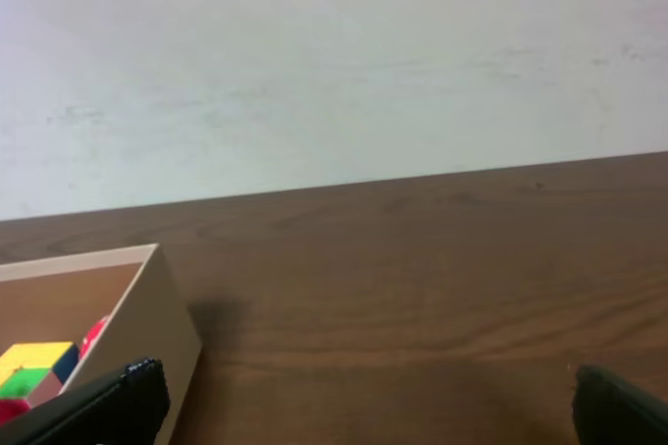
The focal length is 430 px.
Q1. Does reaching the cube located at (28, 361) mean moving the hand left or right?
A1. Left.

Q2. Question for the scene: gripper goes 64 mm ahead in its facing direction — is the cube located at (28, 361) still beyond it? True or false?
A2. True.

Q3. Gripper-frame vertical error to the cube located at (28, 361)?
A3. Down: 127 mm.

